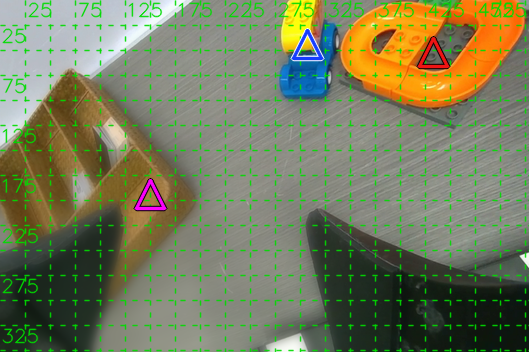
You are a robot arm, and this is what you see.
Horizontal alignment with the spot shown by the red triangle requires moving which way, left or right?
Right.
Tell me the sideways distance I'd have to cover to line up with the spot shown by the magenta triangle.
Left: 0.099 m.
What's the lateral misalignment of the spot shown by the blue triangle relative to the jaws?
Right: 0.095 m.
